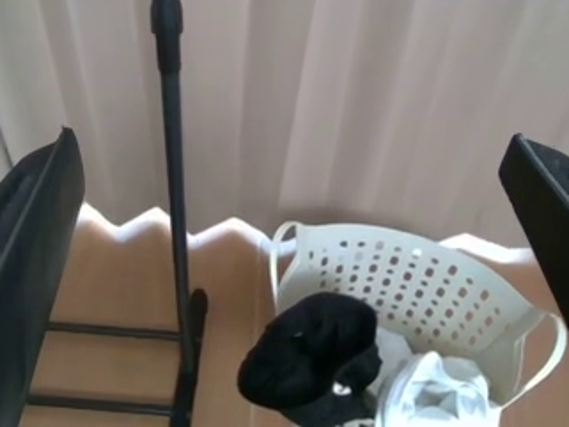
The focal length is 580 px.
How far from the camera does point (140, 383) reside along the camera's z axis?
118.5cm

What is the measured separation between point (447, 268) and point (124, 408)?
0.680 metres

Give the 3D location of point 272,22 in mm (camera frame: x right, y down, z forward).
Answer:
(-22, -348, 1029)

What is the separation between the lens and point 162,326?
4.194ft

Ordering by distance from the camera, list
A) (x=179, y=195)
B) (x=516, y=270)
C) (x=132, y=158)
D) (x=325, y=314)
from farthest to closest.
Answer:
(x=516, y=270), (x=132, y=158), (x=325, y=314), (x=179, y=195)

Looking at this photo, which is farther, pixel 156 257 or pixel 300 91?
pixel 156 257

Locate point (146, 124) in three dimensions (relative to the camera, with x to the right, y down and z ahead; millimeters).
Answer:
(-300, -194, 1231)

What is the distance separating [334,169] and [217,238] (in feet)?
1.208

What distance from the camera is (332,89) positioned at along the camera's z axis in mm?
1126

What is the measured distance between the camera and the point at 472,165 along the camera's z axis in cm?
127.9

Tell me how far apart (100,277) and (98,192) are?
201mm

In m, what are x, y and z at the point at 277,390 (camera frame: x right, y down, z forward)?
(-0.011, 0.256, 0.850)

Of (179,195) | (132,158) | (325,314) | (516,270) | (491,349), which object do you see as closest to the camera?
(179,195)

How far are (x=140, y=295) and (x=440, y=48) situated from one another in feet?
2.730

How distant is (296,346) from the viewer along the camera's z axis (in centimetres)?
88.8

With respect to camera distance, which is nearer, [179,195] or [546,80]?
[179,195]

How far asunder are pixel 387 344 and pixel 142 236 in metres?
0.642

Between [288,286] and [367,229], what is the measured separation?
7.55 inches

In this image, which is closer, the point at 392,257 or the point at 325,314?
the point at 325,314

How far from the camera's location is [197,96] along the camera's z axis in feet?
3.665

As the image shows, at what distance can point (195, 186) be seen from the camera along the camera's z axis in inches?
51.37

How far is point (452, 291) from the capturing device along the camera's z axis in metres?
1.125

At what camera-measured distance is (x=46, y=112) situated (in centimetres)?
116.6
